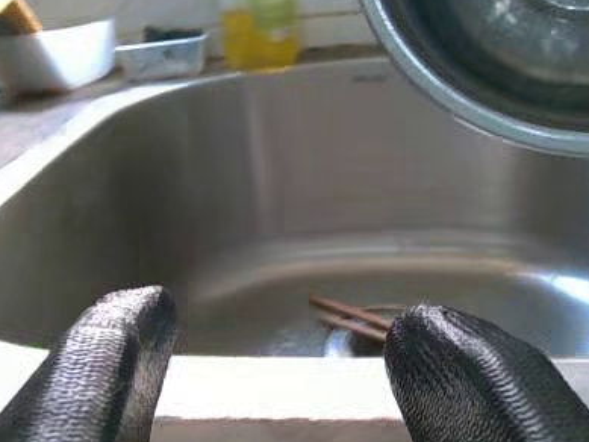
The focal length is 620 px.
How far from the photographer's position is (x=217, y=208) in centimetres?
57.0

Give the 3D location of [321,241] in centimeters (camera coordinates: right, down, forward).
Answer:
(2.5, 2.1, 61.2)

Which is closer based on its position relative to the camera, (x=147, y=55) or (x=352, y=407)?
(x=352, y=407)

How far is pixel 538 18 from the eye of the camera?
0.693 ft

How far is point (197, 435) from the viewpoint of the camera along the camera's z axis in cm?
14.5

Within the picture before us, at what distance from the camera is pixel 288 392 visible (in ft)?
0.519

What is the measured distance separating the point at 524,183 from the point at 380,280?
0.151m

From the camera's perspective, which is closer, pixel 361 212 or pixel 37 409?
pixel 37 409

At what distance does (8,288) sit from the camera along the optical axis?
28.8cm

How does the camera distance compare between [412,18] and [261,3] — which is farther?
[261,3]

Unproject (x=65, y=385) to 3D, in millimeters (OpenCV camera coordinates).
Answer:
(-25, 18, 65)

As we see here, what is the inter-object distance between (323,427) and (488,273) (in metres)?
0.453

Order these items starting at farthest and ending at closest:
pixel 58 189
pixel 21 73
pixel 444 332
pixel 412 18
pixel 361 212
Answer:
pixel 361 212
pixel 21 73
pixel 58 189
pixel 412 18
pixel 444 332

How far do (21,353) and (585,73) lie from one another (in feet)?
0.662

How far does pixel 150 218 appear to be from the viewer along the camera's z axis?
0.498 metres

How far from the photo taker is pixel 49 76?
1.750ft

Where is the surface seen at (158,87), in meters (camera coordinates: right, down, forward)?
(-0.119, -0.115, 0.533)

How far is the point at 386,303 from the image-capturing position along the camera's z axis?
55.4cm

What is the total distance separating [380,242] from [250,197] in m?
0.133

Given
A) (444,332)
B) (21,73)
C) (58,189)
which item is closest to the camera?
(444,332)

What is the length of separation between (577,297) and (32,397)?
52.5 cm

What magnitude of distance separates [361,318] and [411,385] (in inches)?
17.48

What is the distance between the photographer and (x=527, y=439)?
0.066 metres
